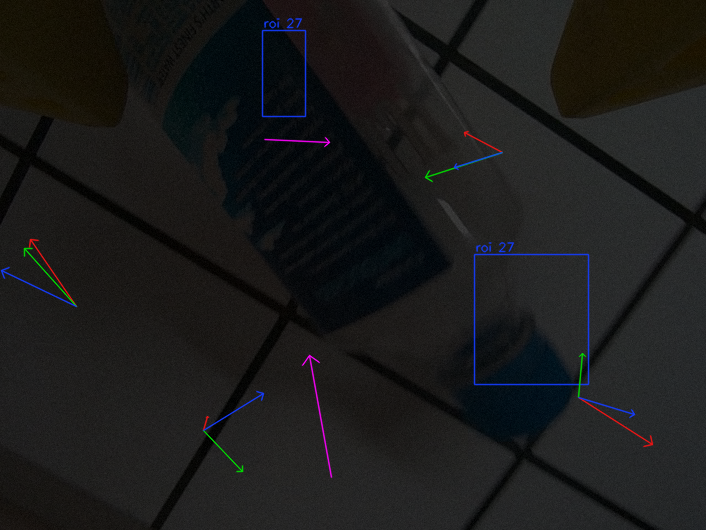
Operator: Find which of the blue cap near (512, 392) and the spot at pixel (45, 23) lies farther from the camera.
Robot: The blue cap near (512, 392).
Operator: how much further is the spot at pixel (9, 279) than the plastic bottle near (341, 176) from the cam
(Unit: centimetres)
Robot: 6.1 centimeters.
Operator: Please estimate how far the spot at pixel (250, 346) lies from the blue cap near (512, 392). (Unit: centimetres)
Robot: 8.6 centimeters.
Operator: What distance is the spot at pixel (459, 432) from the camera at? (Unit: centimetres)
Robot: 15.6 centimeters.
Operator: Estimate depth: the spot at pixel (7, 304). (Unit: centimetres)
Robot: 14.9 centimeters.
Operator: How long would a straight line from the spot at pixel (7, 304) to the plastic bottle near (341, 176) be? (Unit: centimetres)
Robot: 13.6 centimeters.
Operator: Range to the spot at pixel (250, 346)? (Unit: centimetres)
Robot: 15.1 centimeters.
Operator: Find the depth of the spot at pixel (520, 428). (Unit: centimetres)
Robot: 12.3 centimeters.
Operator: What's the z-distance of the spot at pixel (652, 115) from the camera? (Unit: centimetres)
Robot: 14.1 centimeters.
